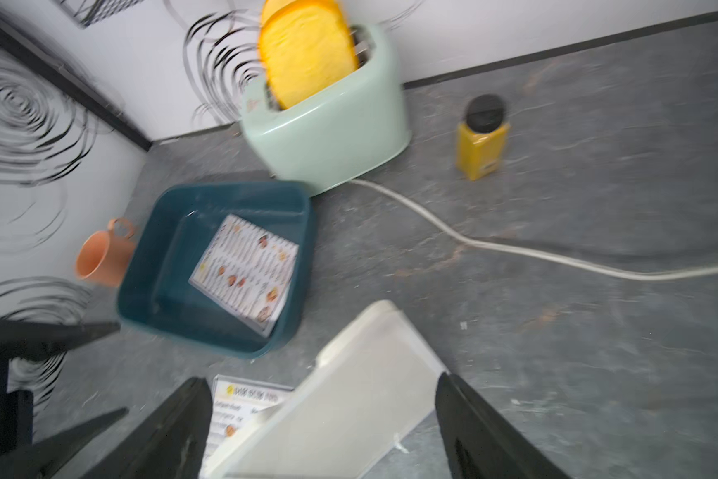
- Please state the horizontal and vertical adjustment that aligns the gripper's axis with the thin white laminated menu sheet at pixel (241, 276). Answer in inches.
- left 5.7 in / down 7.6 in
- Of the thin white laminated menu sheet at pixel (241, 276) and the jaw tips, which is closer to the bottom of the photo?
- the jaw tips
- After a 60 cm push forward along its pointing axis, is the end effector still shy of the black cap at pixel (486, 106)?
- no
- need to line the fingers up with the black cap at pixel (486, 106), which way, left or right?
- right
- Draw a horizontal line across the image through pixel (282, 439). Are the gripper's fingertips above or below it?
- above
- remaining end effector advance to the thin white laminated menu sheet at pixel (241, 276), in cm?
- 33.7 cm
